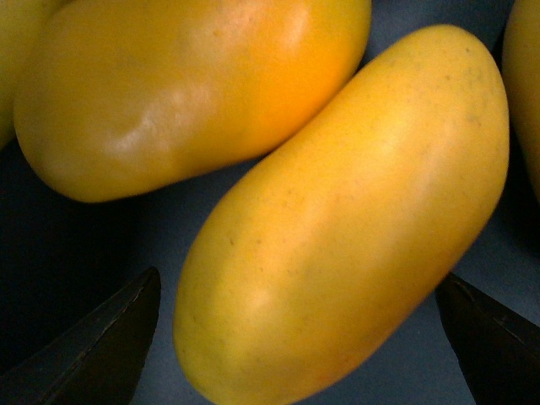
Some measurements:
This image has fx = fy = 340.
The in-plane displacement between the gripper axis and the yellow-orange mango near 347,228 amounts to 0.8 cm to the right and 3.0 cm up.
